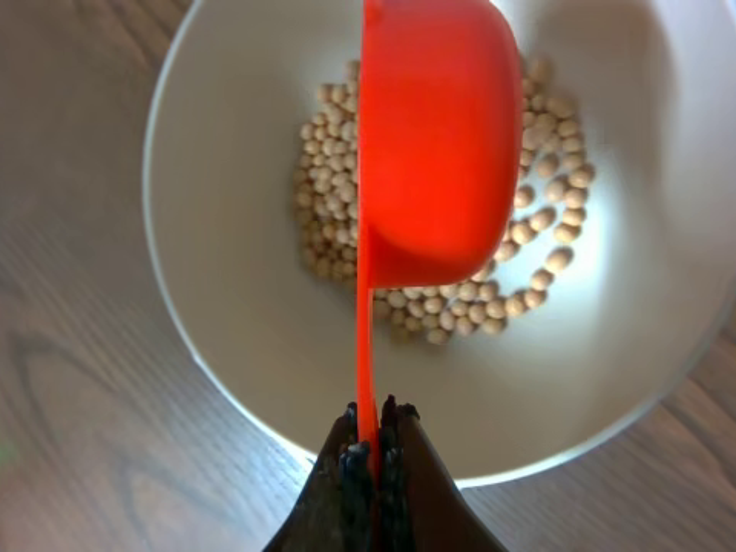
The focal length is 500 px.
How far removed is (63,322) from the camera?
32.4 centimetres

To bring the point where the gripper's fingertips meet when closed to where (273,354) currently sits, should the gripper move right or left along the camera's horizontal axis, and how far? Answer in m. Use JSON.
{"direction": "left", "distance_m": 0.031}

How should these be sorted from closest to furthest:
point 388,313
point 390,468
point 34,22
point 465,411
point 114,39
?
1. point 390,468
2. point 465,411
3. point 388,313
4. point 114,39
5. point 34,22

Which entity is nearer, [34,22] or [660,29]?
[660,29]

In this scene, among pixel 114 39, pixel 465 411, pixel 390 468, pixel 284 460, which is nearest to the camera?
pixel 390 468

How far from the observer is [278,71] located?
17.9 cm

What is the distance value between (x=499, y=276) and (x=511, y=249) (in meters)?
0.01

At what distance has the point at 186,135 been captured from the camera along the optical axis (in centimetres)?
16.4

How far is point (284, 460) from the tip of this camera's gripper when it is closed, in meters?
0.19

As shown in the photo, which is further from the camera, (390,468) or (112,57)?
(112,57)

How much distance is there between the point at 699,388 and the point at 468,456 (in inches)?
4.76

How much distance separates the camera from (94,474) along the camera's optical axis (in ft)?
1.06

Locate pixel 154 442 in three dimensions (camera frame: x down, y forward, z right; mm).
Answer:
(102, 303, -132)

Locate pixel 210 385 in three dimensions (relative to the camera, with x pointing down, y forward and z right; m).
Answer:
(0.063, 0.284, -0.090)

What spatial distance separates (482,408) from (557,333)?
37 mm

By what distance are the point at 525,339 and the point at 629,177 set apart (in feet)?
0.21

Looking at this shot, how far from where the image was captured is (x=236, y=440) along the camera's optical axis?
281mm

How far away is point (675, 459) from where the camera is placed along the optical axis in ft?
0.67

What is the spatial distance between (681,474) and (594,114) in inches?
5.87

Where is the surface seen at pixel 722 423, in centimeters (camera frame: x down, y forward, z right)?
(5.8, 19.6, 13.9)

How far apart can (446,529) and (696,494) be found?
19.6 centimetres

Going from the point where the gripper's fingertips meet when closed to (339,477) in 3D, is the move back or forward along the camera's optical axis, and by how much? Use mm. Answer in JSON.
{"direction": "back", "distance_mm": 25}

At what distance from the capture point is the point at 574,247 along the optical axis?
173 millimetres

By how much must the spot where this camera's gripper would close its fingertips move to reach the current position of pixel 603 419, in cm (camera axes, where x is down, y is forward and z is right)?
(0.0, 2.3, 5.7)

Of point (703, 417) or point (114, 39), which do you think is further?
point (114, 39)

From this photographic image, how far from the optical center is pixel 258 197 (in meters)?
0.19

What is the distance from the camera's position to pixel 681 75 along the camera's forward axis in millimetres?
119
